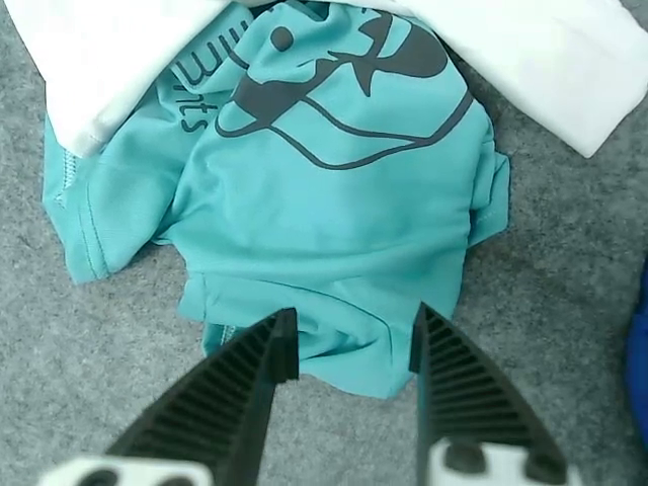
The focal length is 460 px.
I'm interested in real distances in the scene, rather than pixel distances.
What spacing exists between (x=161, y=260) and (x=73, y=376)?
0.260 feet

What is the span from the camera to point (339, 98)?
188mm

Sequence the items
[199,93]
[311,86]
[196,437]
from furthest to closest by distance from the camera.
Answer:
[199,93] → [311,86] → [196,437]

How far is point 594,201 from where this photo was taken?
9.21 inches

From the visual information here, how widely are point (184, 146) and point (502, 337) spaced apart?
18.4cm

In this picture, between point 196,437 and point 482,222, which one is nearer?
point 196,437

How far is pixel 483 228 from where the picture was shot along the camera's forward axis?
8.85 inches

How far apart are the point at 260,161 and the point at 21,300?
0.522ft

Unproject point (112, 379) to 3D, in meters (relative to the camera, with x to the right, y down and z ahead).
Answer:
(-0.114, 0.073, 0.249)

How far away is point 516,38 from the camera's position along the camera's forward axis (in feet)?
0.694

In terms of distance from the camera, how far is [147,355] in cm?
24.9

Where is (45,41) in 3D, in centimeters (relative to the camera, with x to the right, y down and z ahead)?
(-13.4, -9.9, 22.1)

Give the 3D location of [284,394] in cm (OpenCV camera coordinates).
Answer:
(-2.0, 8.0, 24.2)

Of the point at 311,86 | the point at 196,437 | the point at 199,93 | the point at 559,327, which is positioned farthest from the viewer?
the point at 559,327

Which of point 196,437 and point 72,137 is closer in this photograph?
point 196,437

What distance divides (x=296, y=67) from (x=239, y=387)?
135 mm

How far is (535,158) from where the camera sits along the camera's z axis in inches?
9.30

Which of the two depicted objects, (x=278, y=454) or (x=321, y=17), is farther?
(x=278, y=454)

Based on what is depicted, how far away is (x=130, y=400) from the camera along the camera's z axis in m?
0.249

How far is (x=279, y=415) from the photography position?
24.2 cm

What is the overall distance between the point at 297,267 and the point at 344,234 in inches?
1.05

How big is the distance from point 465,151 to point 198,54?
126mm

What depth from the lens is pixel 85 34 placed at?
0.209 meters
